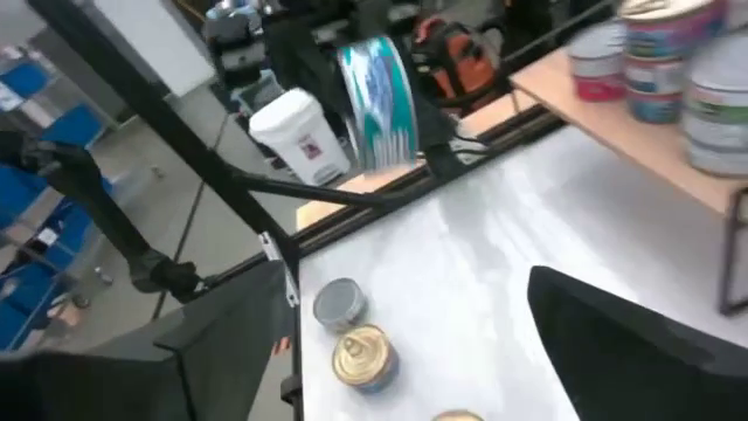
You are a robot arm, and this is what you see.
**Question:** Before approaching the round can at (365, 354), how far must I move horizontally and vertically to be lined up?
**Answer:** Left by 2.5 centimeters, down by 30.5 centimeters

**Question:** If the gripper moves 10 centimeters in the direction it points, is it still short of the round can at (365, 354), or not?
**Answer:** Yes

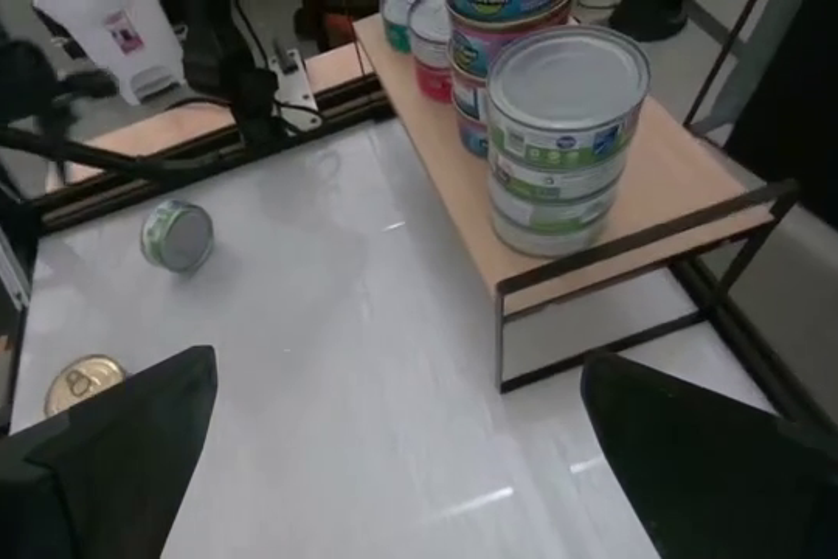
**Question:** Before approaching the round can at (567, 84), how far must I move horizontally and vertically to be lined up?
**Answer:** Right by 10.5 centimeters, up by 6.1 centimeters

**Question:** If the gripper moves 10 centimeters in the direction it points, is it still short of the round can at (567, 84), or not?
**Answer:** Yes

